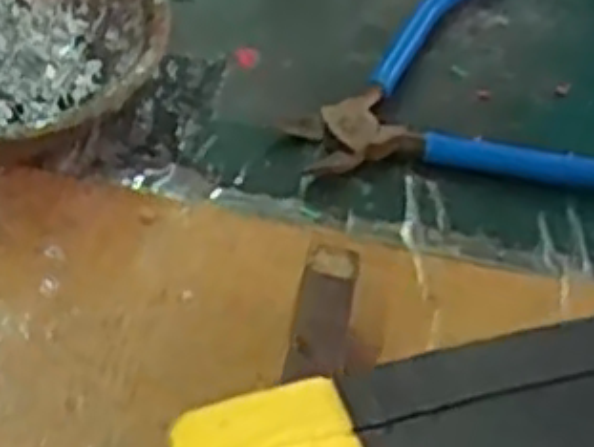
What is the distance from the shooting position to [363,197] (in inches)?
15.03

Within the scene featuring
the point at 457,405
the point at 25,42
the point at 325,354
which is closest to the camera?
the point at 457,405

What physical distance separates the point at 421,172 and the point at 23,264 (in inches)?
5.59

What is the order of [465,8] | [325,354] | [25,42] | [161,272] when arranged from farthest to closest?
1. [465,8]
2. [25,42]
3. [161,272]
4. [325,354]

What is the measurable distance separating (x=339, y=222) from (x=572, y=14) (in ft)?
0.535

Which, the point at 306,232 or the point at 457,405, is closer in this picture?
the point at 457,405

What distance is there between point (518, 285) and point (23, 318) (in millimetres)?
156

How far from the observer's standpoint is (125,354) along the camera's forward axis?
0.318m

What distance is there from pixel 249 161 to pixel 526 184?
9.7 cm

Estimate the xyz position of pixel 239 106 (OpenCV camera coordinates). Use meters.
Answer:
(-0.021, -0.042, 0.400)

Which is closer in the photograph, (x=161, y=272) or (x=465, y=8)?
(x=161, y=272)

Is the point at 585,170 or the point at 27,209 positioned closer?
the point at 27,209

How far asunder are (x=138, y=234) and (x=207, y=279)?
0.091 feet

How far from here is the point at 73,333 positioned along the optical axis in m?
0.322

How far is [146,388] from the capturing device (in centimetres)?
31.1

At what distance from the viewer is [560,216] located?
1.278 feet

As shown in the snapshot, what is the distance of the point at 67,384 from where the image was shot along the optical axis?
30.9cm

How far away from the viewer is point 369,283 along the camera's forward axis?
0.350 meters

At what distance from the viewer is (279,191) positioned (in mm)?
376

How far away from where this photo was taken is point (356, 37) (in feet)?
1.454

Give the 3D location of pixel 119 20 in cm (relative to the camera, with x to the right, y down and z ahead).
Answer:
(-6.3, -7.2, 38.8)

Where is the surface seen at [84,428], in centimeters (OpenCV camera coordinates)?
(-5.8, 5.6, 30.1)

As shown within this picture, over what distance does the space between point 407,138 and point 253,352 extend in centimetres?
10.7
